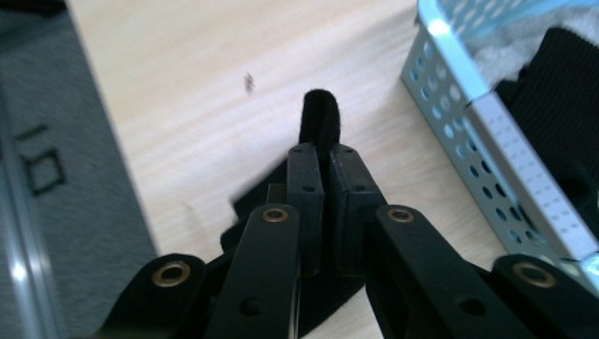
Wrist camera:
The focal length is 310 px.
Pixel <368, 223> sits 8.5 centimeters from the camera.
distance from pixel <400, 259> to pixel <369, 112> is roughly 18.1 centimeters
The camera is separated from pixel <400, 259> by 6.3 centimeters.
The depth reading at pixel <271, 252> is 6.4 centimeters.
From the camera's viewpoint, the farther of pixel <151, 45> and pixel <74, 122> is pixel <74, 122>.
